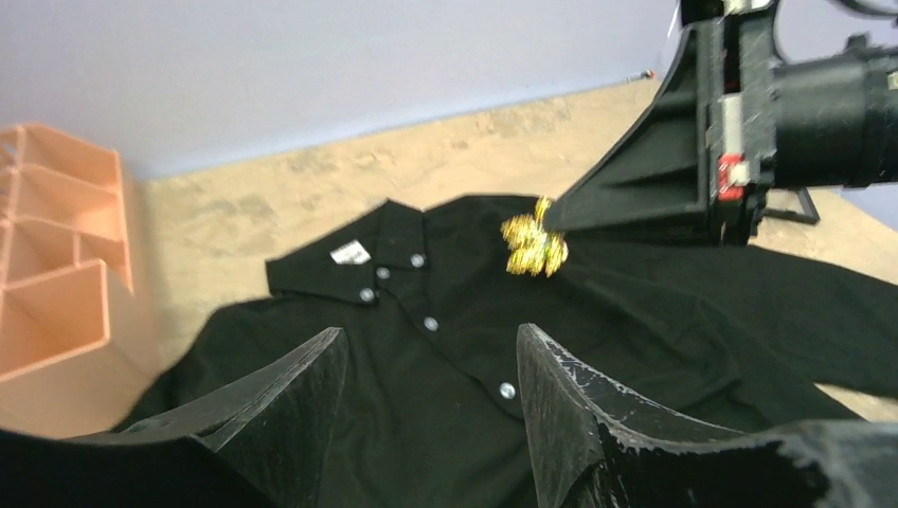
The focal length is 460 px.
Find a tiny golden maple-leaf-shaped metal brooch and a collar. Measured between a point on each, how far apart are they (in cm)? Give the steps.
Tiny golden maple-leaf-shaped metal brooch: pixel (537, 246), depth ≈ 23.8 cm
Collar: pixel (304, 272), depth ≈ 43.8 cm
Difference in the image plane ≈ 19.0 cm
Depth difference = 43.8 − 23.8 = 20.0 cm
Total distance = √(difference in the image plane² + depth difference²) = √(19.0² + 20.0²) = 27.6 cm
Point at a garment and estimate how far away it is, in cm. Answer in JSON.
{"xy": [715, 327], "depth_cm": 39.6}
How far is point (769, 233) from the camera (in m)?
0.512
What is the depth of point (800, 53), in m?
0.586
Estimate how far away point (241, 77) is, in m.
0.532
